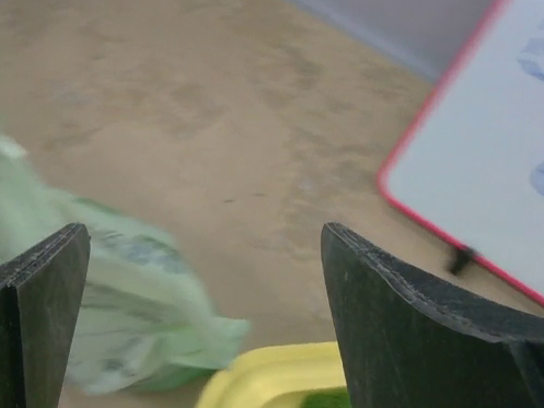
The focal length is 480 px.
Determine if the end effector, advanced 3 in along its pointing direction, would still be short of the pale green bag @ (153, 336).
=> No.
Sideways adjustment for the pale green bag @ (153, 336), in inches?
=> 1.3 in left.
